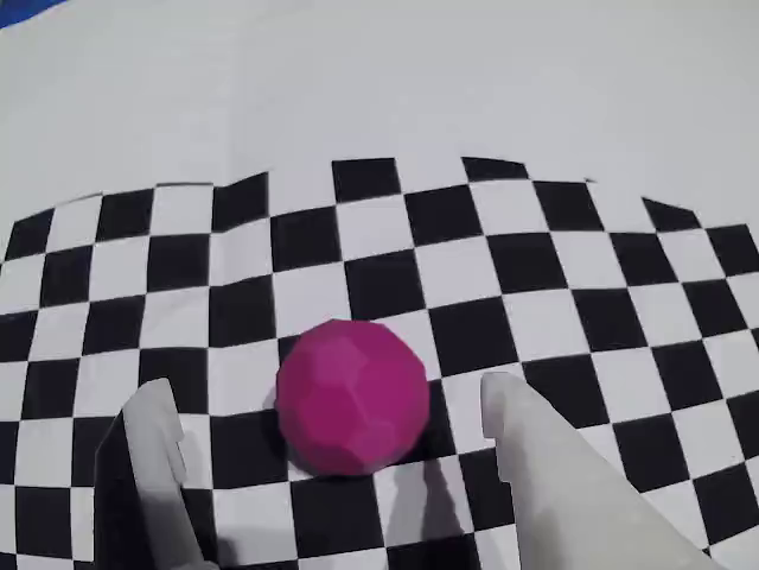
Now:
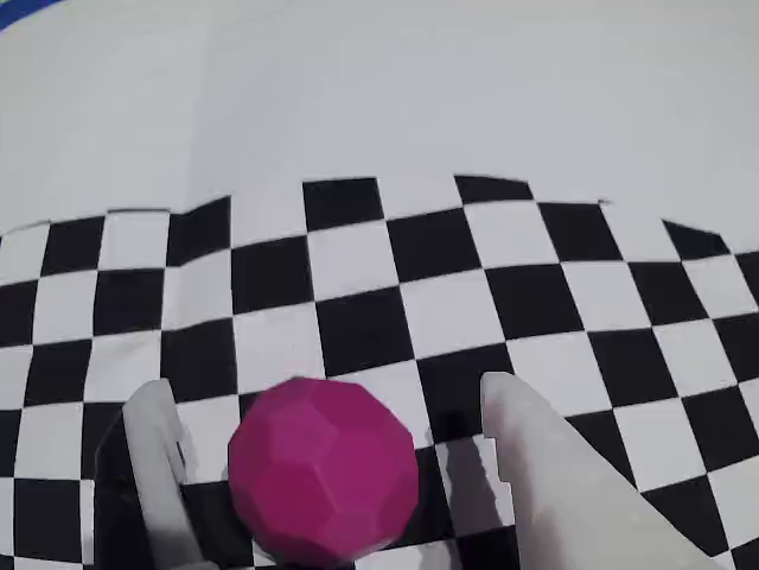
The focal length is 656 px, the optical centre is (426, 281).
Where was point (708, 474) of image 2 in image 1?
[672, 412]
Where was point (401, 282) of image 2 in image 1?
[416, 245]
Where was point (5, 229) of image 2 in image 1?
[59, 201]
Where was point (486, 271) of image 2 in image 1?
[487, 237]
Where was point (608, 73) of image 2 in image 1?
[600, 64]
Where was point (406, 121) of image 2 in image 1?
[419, 108]
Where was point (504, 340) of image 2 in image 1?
[500, 294]
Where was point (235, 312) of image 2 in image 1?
[274, 270]
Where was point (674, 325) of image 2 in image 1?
[647, 287]
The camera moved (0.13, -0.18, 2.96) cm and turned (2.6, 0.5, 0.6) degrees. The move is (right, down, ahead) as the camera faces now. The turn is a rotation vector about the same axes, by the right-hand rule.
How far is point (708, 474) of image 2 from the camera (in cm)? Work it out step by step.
In image 1: (672, 412)
Lens distortion: too large to triangulate
Depth ≈ 12.8 cm
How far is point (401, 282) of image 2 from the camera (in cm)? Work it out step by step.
In image 1: (416, 245)
Lens distortion: small
Without the rotation = (416, 245) rotated by (-2.6, -0.5, -0.6) degrees = (410, 275)
Parallax in x = 410 − 401 = 9 px, too small to triangulate
Depth ≈ 15.2 cm
